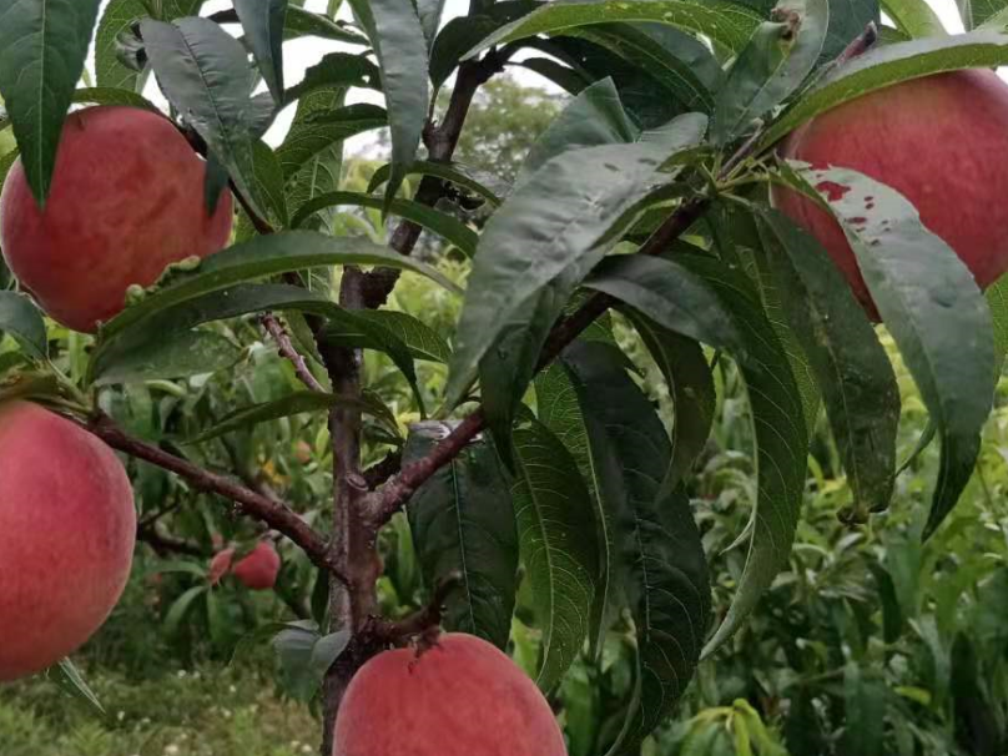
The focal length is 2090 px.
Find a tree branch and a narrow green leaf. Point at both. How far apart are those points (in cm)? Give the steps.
Tree branch: pixel (437, 152), depth ≈ 70.6 cm
Narrow green leaf: pixel (766, 434), depth ≈ 58.9 cm
Difference across the image ≈ 13.3 cm
Depth difference = 70.6 − 58.9 = 11.7 cm
Total distance = √(difference across the image² + depth difference²) = √(13.3² + 11.7²) = 17.7 cm
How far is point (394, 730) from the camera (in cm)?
60.7
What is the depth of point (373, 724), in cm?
61.1
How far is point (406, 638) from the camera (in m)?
0.627
